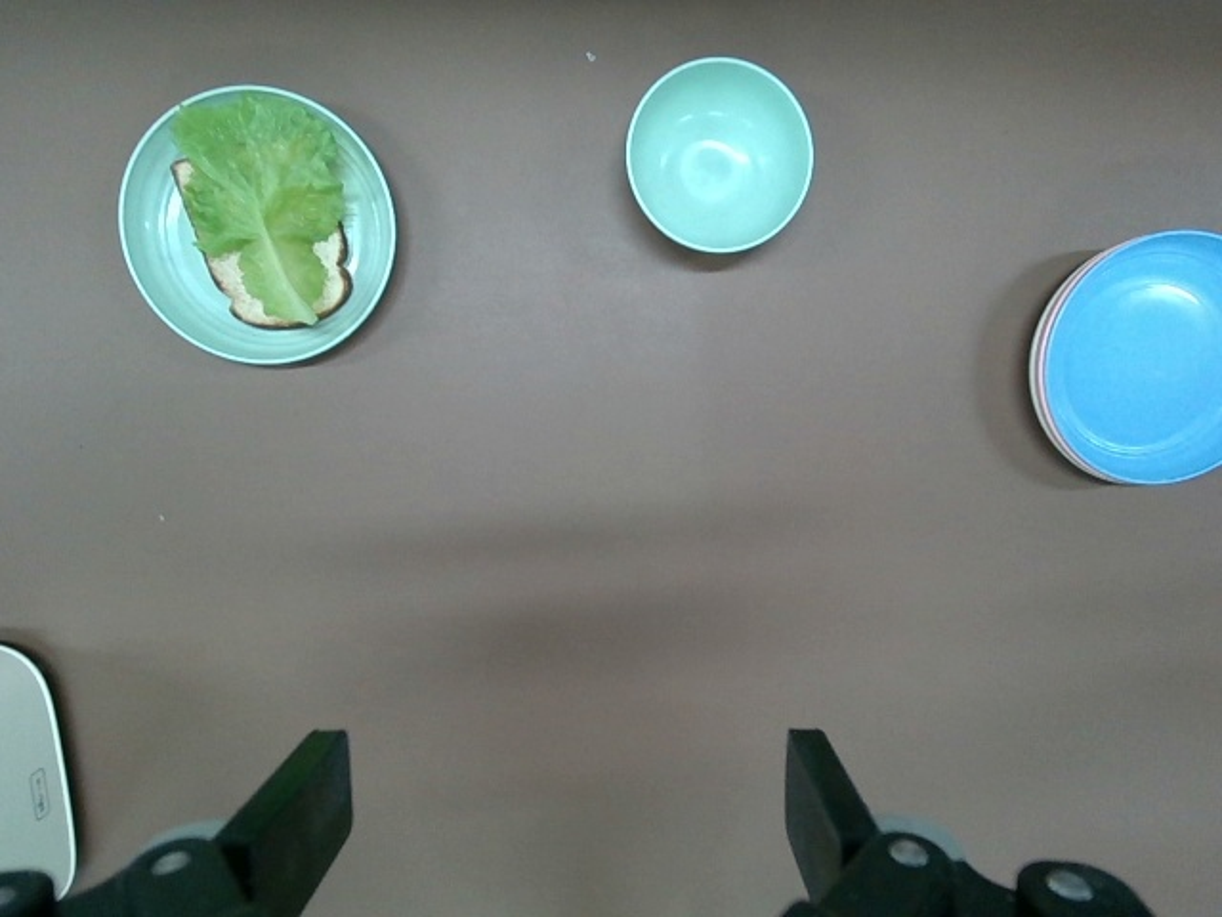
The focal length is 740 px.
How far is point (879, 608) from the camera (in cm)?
62.8
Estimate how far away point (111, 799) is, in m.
0.616
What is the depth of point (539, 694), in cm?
62.1
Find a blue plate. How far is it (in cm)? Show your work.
Location: (1135, 339)
Opposite edges: (1132, 243), (1132, 482)
Apparent size = 482 − 243 = 239 px
Physical size ≈ 19.2 cm
Distance = focal length × physical size ÷ apparent size = 740 × 19.2 ÷ 239 = 59.4 cm
